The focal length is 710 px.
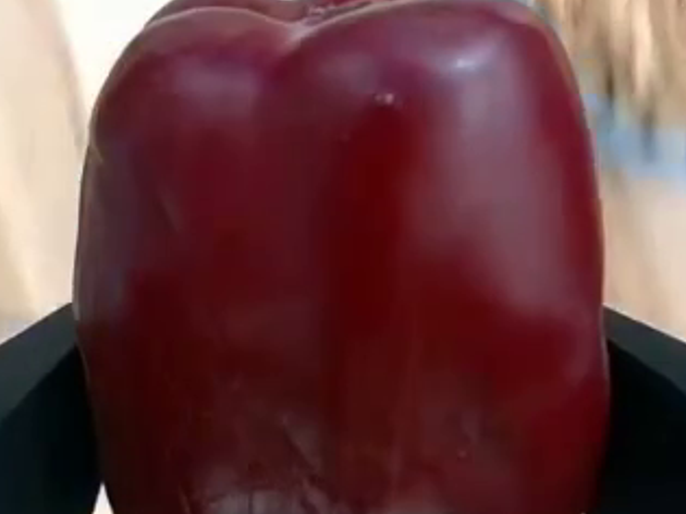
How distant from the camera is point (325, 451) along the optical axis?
0.073 m

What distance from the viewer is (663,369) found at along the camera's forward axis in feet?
0.271

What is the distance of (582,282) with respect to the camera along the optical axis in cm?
7.6

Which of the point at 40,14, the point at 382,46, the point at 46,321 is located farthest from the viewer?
the point at 40,14

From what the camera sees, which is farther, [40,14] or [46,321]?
[40,14]

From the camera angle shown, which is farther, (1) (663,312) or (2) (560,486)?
(1) (663,312)

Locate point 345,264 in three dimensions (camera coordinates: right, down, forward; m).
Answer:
(0.000, 0.001, 0.068)

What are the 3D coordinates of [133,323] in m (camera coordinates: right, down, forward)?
(-0.022, 0.007, 0.073)

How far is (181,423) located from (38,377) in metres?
0.016

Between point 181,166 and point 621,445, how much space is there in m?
0.062

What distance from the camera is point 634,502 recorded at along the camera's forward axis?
0.088 meters

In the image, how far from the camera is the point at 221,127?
0.224 ft

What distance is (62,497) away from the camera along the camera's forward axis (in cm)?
7.9

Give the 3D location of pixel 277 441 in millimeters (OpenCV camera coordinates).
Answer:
(-7, 19, 73)

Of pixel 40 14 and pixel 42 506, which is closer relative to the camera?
pixel 42 506

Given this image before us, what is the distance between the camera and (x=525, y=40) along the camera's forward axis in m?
0.070

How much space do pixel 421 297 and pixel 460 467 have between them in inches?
0.76

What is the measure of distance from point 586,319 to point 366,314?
25mm

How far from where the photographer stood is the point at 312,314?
2.74 inches

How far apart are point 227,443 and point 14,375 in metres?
0.024

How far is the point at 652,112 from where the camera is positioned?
0.244 m

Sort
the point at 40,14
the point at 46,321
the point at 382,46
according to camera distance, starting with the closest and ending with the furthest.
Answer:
the point at 382,46
the point at 46,321
the point at 40,14
